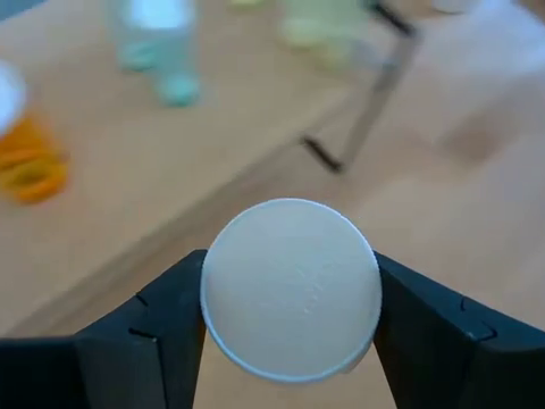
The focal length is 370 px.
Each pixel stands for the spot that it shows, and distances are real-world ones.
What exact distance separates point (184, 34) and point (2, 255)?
0.492ft

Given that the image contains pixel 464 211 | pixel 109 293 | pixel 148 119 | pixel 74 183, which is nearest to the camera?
pixel 74 183

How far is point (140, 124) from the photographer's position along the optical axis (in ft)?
0.731

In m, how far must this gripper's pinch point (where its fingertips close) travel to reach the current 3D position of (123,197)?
0.131

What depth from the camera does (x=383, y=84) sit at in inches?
10.17

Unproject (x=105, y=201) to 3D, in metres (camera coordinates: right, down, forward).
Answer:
(-0.094, -0.002, 0.201)

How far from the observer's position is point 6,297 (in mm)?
177

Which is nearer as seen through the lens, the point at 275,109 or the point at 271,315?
the point at 271,315

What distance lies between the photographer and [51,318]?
0.182 meters

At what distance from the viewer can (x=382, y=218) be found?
0.376 metres

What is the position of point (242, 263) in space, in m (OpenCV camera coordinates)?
(-0.008, 0.015, 0.093)

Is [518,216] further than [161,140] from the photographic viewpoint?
Yes

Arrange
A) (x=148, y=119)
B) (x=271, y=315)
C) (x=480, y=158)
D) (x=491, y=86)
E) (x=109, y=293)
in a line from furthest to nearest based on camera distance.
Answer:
(x=491, y=86) → (x=480, y=158) → (x=109, y=293) → (x=148, y=119) → (x=271, y=315)

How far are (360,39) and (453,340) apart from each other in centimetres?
24.6

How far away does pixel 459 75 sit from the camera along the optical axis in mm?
462

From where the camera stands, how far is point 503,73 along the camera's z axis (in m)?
0.470

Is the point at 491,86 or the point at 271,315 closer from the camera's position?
the point at 271,315

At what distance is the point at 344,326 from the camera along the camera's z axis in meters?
0.088

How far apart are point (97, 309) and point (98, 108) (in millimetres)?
185

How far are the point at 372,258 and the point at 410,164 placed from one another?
338 mm

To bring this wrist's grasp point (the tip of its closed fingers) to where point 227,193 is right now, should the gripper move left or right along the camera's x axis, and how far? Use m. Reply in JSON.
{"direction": "left", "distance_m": 0.031}

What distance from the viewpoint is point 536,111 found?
449mm

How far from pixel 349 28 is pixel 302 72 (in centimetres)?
3.9

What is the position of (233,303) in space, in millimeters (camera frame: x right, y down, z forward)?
(-10, 24, 90)

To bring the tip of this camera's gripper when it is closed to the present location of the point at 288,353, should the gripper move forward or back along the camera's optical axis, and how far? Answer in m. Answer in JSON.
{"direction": "back", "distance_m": 0.024}

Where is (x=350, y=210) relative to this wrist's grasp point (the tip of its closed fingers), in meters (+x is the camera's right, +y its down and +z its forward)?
(0.074, -0.014, 0.267)

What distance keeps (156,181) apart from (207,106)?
0.060m
